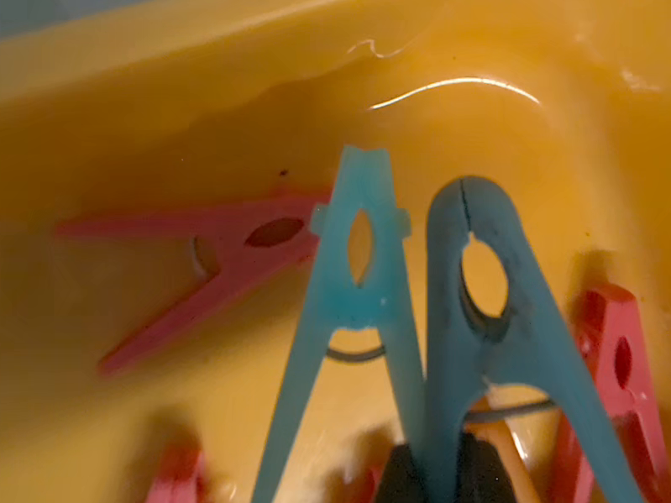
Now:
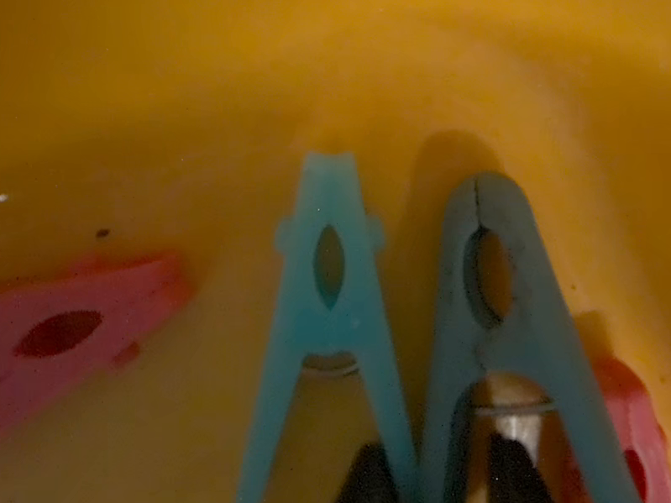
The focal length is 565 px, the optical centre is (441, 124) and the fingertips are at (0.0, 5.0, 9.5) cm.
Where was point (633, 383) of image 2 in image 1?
[627, 296]
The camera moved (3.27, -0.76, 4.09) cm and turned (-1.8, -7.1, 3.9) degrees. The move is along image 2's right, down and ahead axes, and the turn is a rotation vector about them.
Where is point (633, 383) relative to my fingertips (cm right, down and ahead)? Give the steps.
Match in image 1: (627, 296)
Lens distortion: small
Corrected for the turn = (627, 296) rotated by (1.8, 7.1, -3.9) degrees = (718, 269)
Disparity in y = 269 - 383 = -114 px
Pixels from centre = 269 - 124 = 145 px
Depth = (focal length * move down - pixels from centre * move ahead) / disparity = (565 * (-0.76) - 145 * 4.09) / (-114) = (-429.4 - 593.05) / (-114) = -1022.45 / (-114) = 9.0 cm
Right of the camera ~ 3.0 cm
Down from the camera ~ 3.8 cm
Offset = (right, down, depth) - fingertips = (3.0, 3.8, 9.0) - (0.0, 5.0, 9.5) = (3.0, -1.2, -0.5) cm
Is that point where the fingertips would close? maybe
